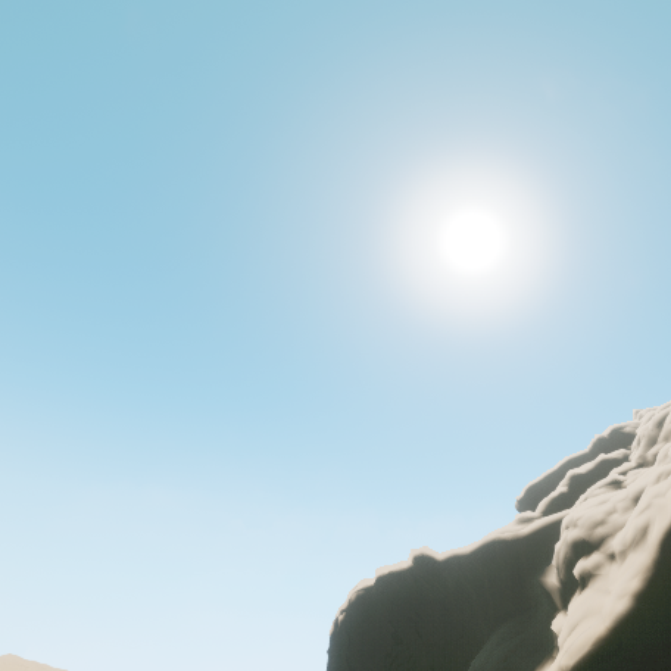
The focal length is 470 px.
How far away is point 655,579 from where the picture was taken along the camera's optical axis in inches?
831

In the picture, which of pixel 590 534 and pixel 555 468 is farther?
pixel 555 468

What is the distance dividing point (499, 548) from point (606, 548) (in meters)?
10.9

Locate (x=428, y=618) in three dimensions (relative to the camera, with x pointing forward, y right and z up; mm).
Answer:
(38581, 7975, -23619)

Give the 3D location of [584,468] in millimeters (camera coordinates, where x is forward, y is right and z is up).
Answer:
(41651, 23017, -12267)

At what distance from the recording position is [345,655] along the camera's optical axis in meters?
41.4

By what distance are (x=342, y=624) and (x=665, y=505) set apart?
101 ft

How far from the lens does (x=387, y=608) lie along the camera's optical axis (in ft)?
134

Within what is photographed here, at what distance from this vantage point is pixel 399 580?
41.6 meters

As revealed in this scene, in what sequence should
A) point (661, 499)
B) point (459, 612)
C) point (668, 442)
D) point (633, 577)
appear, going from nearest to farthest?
point (633, 577)
point (661, 499)
point (668, 442)
point (459, 612)

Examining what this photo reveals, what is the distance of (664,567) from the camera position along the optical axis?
70.0ft

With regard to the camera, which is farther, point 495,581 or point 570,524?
point 495,581

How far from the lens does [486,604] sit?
3572 cm

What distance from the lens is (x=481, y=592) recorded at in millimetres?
36575

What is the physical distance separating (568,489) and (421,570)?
14622 millimetres

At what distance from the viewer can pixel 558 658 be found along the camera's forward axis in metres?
21.1

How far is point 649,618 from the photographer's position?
20202 millimetres

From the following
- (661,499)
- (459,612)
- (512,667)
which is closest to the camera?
(661,499)

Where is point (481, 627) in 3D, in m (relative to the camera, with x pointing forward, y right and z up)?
(36.04, 11.64, -22.91)

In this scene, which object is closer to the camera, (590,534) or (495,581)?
(590,534)

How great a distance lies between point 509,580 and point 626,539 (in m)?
12.1

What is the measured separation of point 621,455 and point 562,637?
24.9 metres

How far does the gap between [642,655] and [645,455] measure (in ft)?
70.3
